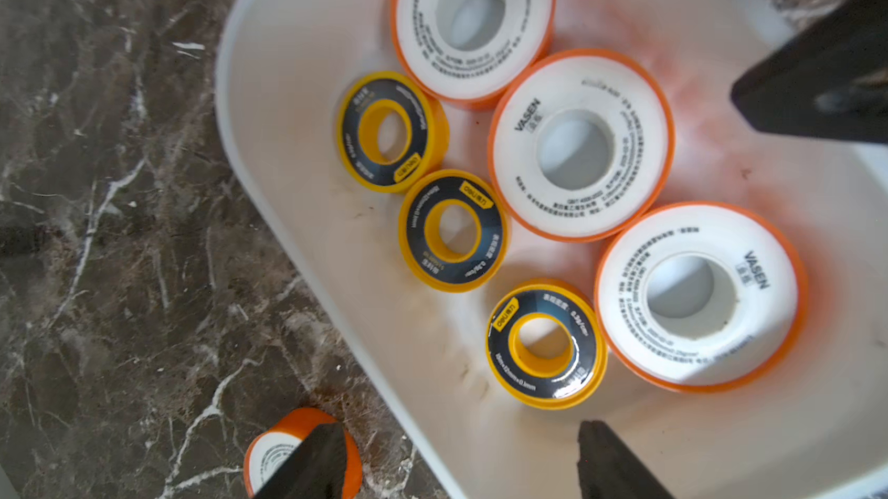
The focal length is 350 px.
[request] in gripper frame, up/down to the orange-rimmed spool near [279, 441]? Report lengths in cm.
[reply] Down: 11.4 centimetres.
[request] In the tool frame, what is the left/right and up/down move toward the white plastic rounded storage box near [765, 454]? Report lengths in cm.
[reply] Right: 10.0 centimetres / down: 2.2 centimetres.
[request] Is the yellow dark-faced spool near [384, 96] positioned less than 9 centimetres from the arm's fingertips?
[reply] No.
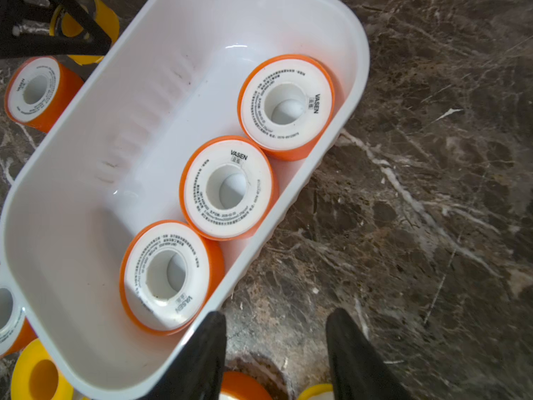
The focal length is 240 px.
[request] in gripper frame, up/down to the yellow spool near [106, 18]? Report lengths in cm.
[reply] Up: 11.8 centimetres.
